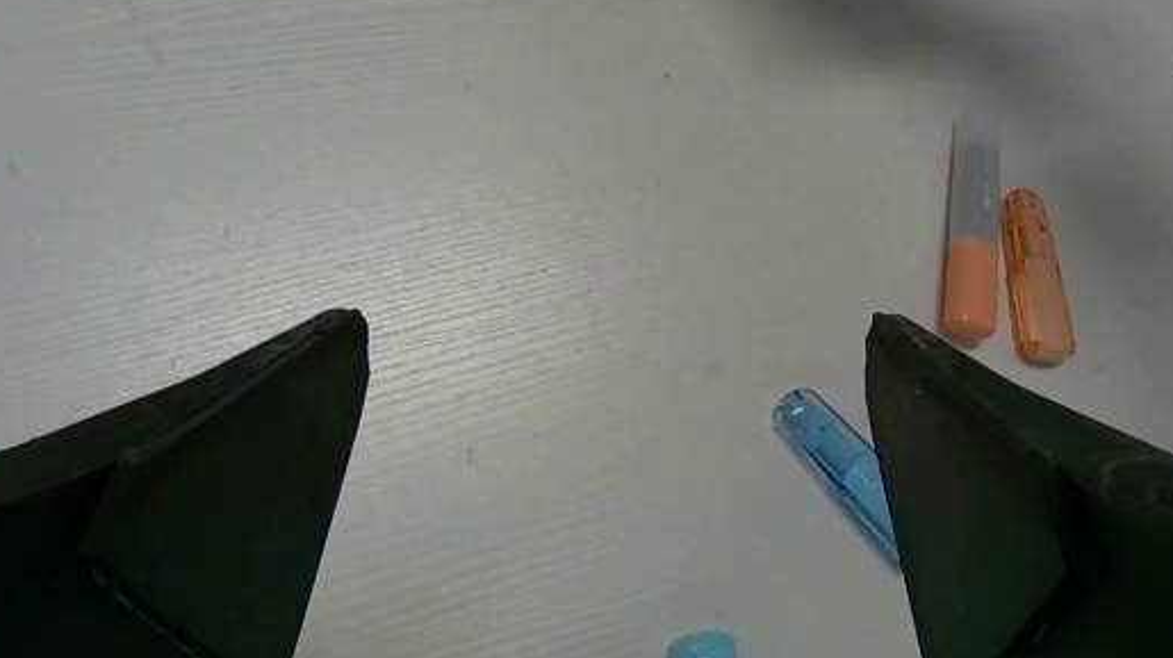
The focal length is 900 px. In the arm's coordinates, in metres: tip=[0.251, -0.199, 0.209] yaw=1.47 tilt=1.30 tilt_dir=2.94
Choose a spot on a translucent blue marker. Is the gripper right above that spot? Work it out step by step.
Translucent blue marker: at (805, 417)
Spot straight below the gripper: (444, 475)
Error right in the picture ≈ 0.141 m
Error up in the picture ≈ 0.028 m
Picture right, in the arm's axes = (cos(yaw), sin(yaw)) = (cos(1.47), sin(1.47)) = (0.101, 0.995)
Picture up, in the arm's axes = (-sin(yaw), cos(yaw)) = (-0.995, 0.101)
Move = error right × picture right + error up × picture up = 0.141 × (0.101, 0.995) + 0.028 × (-0.995, 0.101) = (-0.014, 0.143) m
Goal = tip + move = (0.251, -0.199) + (-0.014, 0.143) = (0.237, -0.056) m
Distance to move = √((-0.014)² + 0.143²) = 0.144 m
Lined up (within 0.02 m)? 0.144 ≥ 0.02, so no
